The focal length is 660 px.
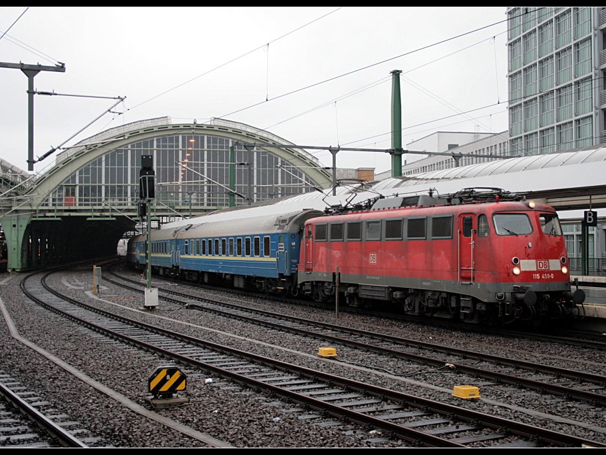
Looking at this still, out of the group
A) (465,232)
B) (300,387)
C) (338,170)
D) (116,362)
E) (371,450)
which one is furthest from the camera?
(338,170)

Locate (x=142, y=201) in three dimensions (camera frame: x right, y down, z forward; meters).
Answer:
(-6.84, -1.10, 27.91)

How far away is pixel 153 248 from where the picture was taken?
51466mm

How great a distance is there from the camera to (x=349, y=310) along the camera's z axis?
23254 millimetres

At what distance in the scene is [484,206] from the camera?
16481mm

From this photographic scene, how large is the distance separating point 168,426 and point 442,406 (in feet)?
12.8

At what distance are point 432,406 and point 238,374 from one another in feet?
13.5

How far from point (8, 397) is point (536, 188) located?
647 inches

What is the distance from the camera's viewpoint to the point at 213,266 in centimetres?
3623

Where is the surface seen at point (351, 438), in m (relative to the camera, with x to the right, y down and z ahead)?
(0.63, 2.73, 8.53)

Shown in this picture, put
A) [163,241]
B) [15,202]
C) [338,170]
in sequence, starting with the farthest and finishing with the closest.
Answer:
[338,170] > [15,202] > [163,241]

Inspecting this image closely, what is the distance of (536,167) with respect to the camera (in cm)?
2380

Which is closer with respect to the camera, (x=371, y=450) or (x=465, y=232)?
(x=371, y=450)

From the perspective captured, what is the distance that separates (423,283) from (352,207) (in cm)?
543

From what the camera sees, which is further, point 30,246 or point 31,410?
point 30,246

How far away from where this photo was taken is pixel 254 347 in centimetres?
1596

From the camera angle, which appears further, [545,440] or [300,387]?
[300,387]

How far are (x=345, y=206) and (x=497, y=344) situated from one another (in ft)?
29.9

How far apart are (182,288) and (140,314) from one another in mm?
13529

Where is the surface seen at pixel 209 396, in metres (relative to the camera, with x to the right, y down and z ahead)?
(-1.57, 2.81, 10.98)

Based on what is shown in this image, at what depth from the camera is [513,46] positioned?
218 feet

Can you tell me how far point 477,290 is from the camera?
16.5 m

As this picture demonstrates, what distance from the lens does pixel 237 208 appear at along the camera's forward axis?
4125 centimetres
